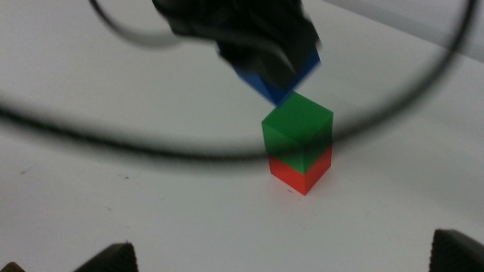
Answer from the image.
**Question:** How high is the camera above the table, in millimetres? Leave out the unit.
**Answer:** 408

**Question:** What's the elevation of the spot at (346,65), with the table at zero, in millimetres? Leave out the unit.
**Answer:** 0

